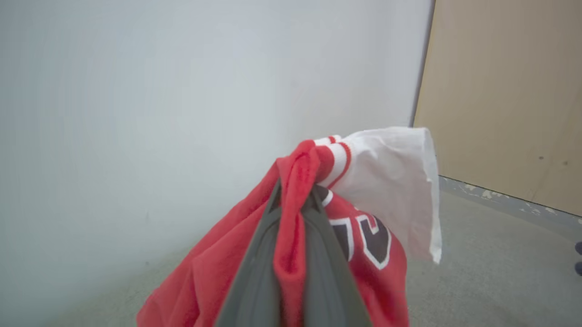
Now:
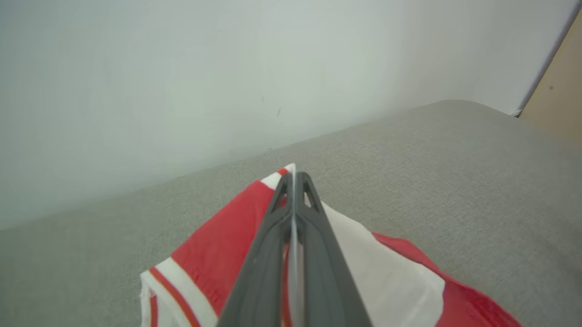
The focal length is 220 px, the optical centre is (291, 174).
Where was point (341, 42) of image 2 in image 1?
[218, 130]
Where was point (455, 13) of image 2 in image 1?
[327, 98]
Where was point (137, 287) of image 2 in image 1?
out of view
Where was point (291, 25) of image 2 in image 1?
[153, 118]
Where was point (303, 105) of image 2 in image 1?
[183, 195]
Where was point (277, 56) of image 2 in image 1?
[139, 150]
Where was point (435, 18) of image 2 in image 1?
[310, 103]
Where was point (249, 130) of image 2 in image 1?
[111, 235]
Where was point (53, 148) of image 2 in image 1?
out of view
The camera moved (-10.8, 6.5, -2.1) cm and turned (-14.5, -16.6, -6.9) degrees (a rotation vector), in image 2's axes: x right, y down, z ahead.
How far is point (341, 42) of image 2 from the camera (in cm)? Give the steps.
In image 1: (218, 130)
Lens distortion: small
With the camera's turn undone = (218, 130) rotated by (14.5, 16.6, 6.9) degrees = (290, 66)
Disparity in x = 290 − 341 = -51 px
Pixels from centre = 290 − 291 = -1 px
Depth = (focal length × move right − pixels from centre × move ahead) ÷ disparity = (220 × (-10.8) − (-1) × (-2.1)) ÷ (-51) = (-2376 − 2.1) ÷ (-51) = -2378.1 ÷ (-51) = 46.6 cm
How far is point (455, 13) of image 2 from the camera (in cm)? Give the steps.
In image 1: (327, 98)
Lens distortion: too large to triangulate
Depth by eye ≈ 53.6 cm
